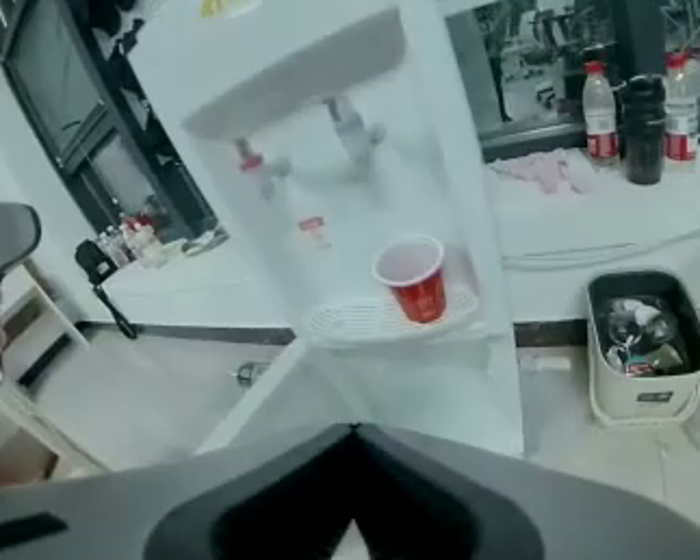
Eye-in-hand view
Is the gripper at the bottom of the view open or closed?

The gripper appears to be open.

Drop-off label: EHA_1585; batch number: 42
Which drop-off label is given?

The label is EHA_1585.

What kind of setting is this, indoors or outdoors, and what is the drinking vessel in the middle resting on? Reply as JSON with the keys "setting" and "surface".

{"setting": "indoors", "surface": "drip tray of a white water dispenser"}

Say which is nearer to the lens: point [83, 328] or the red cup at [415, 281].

the red cup at [415, 281]

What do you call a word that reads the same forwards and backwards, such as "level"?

It is called a palindrome.

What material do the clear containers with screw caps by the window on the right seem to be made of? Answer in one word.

Plastic

